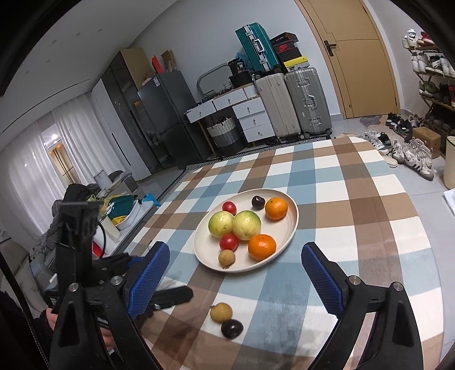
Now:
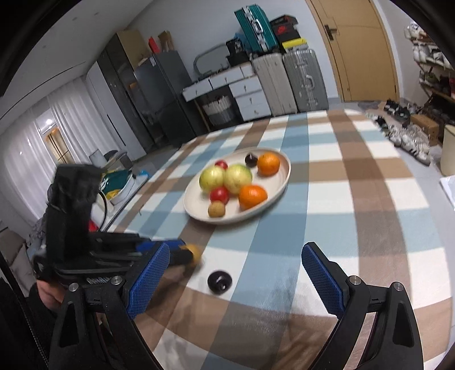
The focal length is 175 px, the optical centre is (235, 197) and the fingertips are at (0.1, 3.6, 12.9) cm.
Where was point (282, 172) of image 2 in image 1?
[290, 218]
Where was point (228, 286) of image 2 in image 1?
[240, 332]
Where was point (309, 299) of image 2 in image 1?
[313, 342]
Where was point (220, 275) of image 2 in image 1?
[233, 324]
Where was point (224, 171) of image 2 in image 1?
[233, 217]
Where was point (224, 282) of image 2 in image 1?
[236, 330]
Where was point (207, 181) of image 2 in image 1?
[216, 227]
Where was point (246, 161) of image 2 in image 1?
[253, 203]
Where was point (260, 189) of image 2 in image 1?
[269, 239]
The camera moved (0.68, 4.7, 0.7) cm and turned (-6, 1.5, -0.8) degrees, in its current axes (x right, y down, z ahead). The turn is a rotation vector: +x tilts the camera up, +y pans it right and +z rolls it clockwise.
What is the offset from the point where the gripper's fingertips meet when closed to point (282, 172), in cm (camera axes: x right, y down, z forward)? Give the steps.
Match in image 1: (290, 218)
Lens distortion: too large to triangulate
Depth ≈ 29.1 cm
Right of the camera ≈ 7.9 cm
Down from the camera ≈ -4.3 cm
Offset = (right, down, depth) − fingertips = (7.9, -4.3, 29.1) − (0.1, 3.6, 12.9) = (7.8, -7.9, 16.2) cm
Between the fingers? no
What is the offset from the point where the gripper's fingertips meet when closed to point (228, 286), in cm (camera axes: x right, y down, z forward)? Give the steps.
Match in image 1: (240, 332)
Lens distortion: too large to triangulate
Depth ≈ 16.9 cm
Right of the camera ≈ -0.8 cm
Down from the camera ≈ 9.5 cm
Offset = (right, down, depth) − fingertips = (-0.8, 9.5, 16.9) − (0.1, 3.6, 12.9) = (-0.9, 5.9, 4.0) cm
Between the fingers? no
